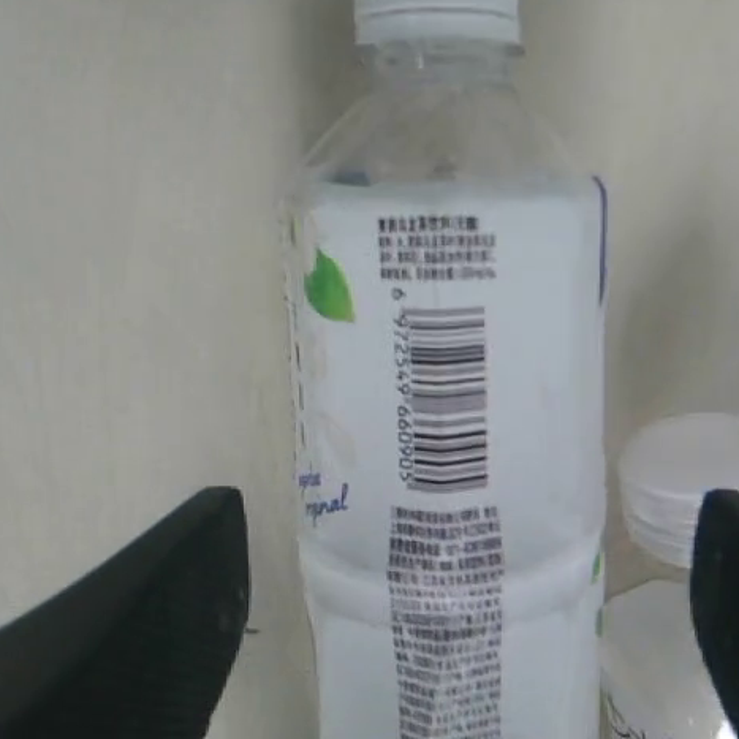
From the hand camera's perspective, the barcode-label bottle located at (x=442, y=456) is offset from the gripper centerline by 8 mm up.
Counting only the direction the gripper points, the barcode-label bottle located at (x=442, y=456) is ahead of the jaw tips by 14 mm.
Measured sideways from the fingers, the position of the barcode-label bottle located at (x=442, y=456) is 6 mm to the left.
